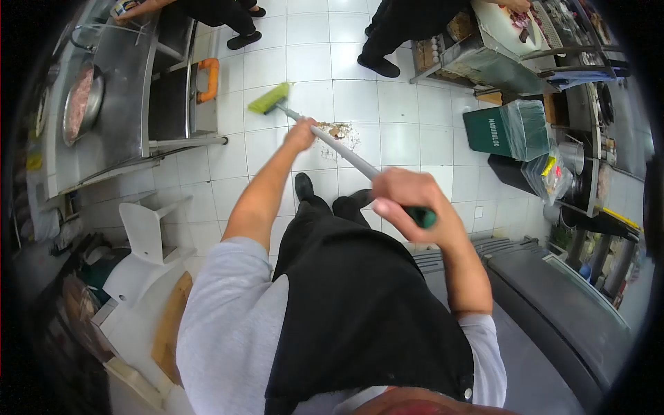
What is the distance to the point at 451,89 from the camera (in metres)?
1.301

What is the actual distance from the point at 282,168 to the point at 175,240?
1640 millimetres

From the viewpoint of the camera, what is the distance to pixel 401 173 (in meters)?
0.264

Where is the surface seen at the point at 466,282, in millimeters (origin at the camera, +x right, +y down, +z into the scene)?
(220, 123, 294)

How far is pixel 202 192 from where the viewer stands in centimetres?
135.4

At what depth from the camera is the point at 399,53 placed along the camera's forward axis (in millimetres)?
1189

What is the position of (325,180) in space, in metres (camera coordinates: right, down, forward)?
(-0.067, -0.188, 1.391)

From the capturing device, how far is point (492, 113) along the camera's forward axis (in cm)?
100.5

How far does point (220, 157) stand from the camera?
129.3 cm

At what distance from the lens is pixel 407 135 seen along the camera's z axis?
4.558 feet

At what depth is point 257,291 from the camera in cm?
22.5

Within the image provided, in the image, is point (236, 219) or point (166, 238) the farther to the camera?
point (166, 238)

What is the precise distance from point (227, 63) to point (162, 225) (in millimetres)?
1422

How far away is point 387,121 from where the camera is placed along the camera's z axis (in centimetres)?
135.5

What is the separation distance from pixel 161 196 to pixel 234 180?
815 mm

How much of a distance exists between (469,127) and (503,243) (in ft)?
3.314

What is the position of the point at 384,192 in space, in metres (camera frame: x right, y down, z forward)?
(0.062, -0.021, 0.263)

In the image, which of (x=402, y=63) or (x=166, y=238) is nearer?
(x=402, y=63)

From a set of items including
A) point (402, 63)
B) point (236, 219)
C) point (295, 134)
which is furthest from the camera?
point (402, 63)

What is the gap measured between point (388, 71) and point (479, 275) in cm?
140.6

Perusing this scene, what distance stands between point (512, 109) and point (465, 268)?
3.801 ft

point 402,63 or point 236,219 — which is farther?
point 402,63

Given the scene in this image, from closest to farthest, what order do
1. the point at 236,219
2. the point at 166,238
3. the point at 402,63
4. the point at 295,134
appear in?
1. the point at 236,219
2. the point at 295,134
3. the point at 402,63
4. the point at 166,238
